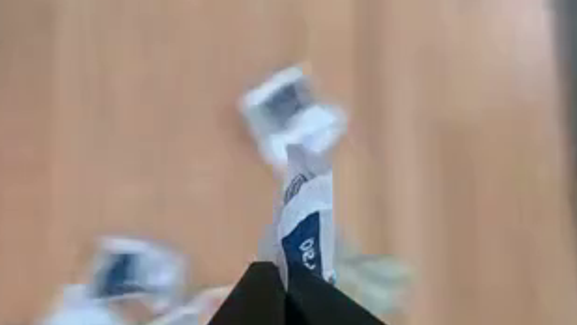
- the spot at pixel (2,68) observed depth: 0.292 m.
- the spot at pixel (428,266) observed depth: 0.384 m.
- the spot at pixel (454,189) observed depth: 0.406 m.
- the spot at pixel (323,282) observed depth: 0.096 m.
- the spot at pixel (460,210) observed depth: 0.405 m.
